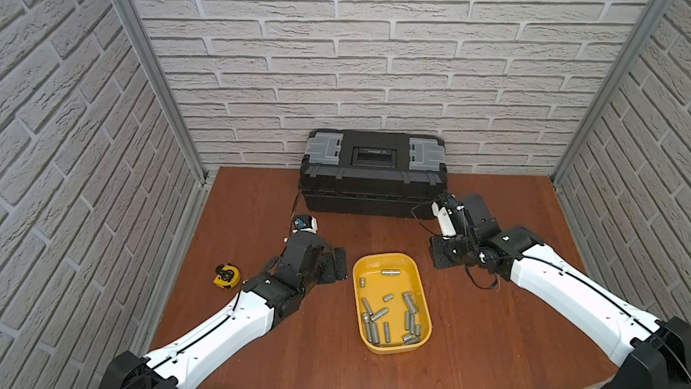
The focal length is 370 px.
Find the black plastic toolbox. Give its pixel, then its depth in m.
(349, 172), 1.005 m
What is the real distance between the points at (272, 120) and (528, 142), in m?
0.80
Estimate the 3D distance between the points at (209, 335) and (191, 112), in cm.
79.9
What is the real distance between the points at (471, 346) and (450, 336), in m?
0.05
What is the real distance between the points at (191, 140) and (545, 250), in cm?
103.4
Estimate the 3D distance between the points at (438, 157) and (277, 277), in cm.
59.3
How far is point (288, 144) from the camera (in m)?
1.18
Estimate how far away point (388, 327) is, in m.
0.91
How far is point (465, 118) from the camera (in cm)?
110.9
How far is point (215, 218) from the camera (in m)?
1.12
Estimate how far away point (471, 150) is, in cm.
120.1
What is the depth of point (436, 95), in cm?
105.3
